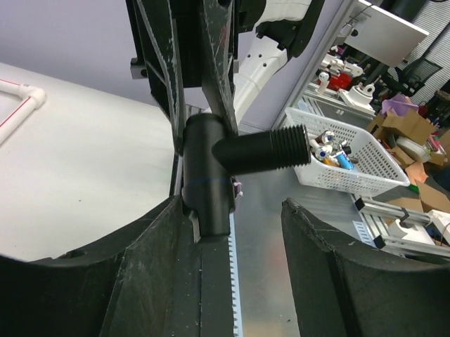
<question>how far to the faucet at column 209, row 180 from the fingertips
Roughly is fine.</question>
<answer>about 0.03 meters</answer>
